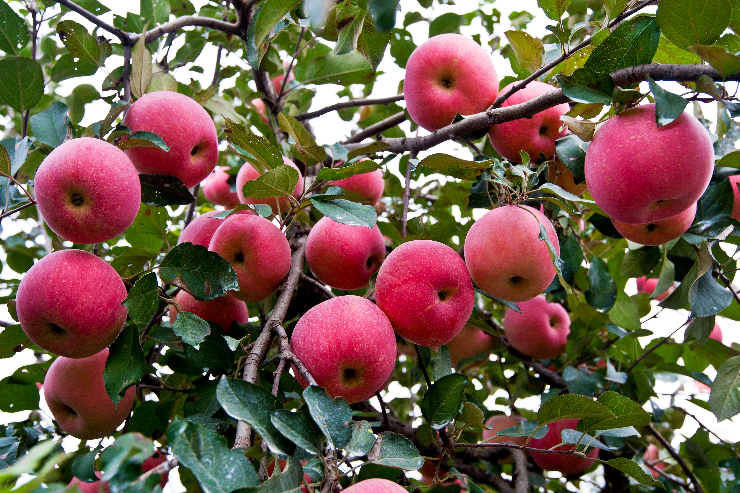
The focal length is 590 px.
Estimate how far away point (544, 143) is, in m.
0.52
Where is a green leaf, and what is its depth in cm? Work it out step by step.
Location: (123, 363)
Endpoints: (114, 405), (134, 324)
Size in the image = √((134 − 114)² + (405 − 324)²) = 83 px
Actual size ≈ 5.9 cm
Distance from the camera = focal length × actual size ÷ size in the image = 590 × 5.9 ÷ 83 = 41.9 cm
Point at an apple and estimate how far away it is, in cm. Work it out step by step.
Location: (648, 165)
Endpoints: (586, 180), (713, 150)
Size in the image = √((713 − 586)² + (180 − 150)²) = 130 px
Actual size ≈ 8.9 cm
Distance from the camera = focal length × actual size ÷ size in the image = 590 × 8.9 ÷ 130 = 40.4 cm
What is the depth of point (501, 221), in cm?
45.4
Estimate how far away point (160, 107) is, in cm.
47.5
